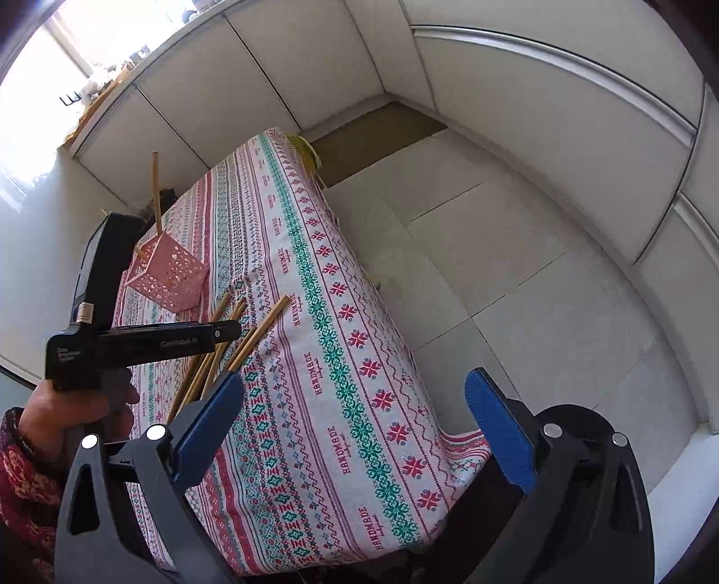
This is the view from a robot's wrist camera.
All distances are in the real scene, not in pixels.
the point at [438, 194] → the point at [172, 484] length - 75.2 cm
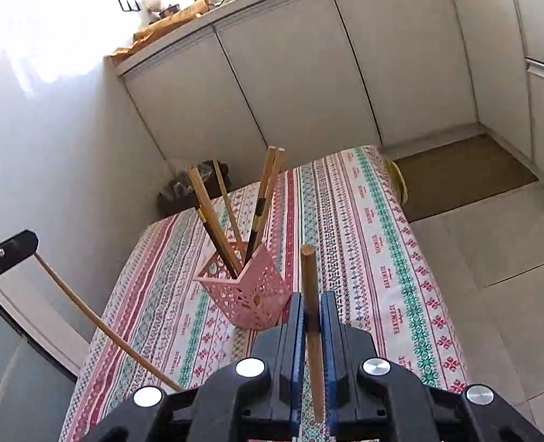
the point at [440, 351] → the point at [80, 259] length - 78.7 cm
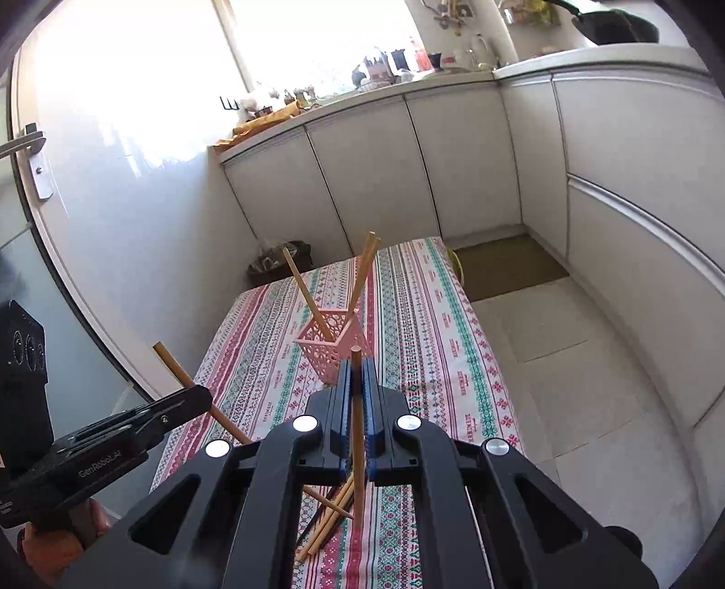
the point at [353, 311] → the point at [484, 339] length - 21.2 cm
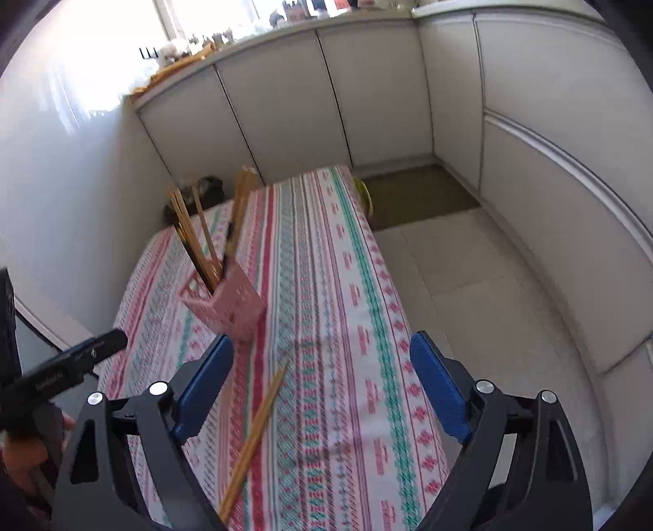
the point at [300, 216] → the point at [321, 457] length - 41.7 cm
